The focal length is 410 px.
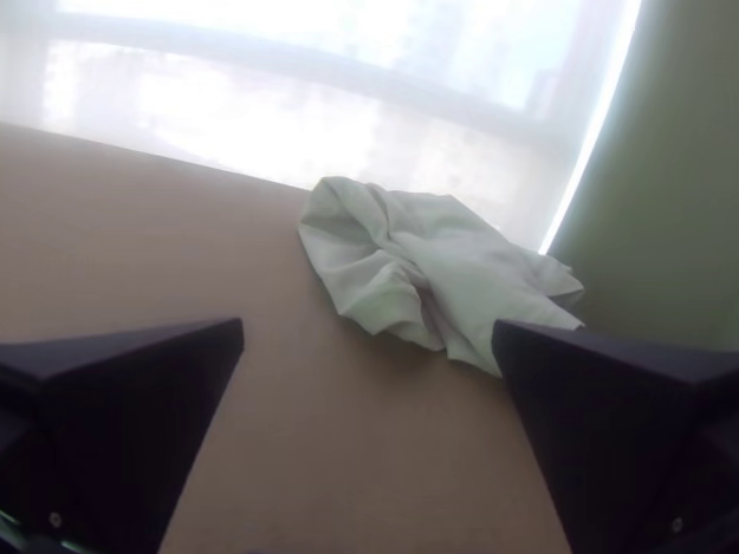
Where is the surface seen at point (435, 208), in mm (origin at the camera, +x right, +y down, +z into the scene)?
(77, -78, 461)

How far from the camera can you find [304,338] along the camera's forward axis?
0.954 feet

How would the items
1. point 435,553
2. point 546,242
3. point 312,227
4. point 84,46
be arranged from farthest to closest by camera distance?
point 546,242 > point 84,46 > point 312,227 > point 435,553

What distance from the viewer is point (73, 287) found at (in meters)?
0.244

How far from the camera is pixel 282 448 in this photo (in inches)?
8.15

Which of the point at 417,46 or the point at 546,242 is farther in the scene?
the point at 546,242

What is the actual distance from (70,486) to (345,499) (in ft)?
0.566

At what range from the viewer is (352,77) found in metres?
0.655

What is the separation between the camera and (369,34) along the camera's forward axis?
61.4cm

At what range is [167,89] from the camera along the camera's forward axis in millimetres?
646

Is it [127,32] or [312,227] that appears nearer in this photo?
[312,227]

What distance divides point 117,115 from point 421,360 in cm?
75.9

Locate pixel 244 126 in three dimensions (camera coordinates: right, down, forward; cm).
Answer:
(-23.6, -27.6, 69.7)

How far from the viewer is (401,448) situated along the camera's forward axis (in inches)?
9.03

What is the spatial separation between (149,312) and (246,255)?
12.1 centimetres

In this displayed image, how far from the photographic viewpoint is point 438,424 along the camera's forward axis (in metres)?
0.254

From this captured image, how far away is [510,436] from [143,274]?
0.299 metres

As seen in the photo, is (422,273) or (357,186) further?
(357,186)

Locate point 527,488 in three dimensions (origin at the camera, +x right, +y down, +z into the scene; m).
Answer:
(0.098, 0.137, 0.219)

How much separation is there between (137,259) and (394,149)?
539mm

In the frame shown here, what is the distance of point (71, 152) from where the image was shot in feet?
1.377

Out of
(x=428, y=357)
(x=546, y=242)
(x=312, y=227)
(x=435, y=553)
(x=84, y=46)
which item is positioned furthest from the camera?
(x=546, y=242)

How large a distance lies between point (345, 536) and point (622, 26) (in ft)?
3.008
